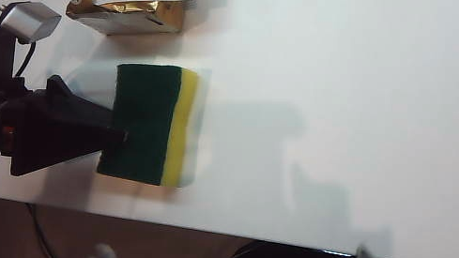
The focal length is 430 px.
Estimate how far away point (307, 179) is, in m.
0.332
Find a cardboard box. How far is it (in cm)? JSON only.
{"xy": [135, 16], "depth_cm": 38.0}
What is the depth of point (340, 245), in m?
0.312
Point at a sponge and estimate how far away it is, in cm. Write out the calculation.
Pixel: (154, 94)
Endpoints: (137, 180), (160, 66)
Apparent size = sqrt((160 - 137)^2 + (180 - 66)^2) = 116 px
True size ≈ 10.1 cm
Depth = focal length * true size / apparent size = 430 * 10.1 / 116 = 37.4 cm
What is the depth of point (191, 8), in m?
0.413
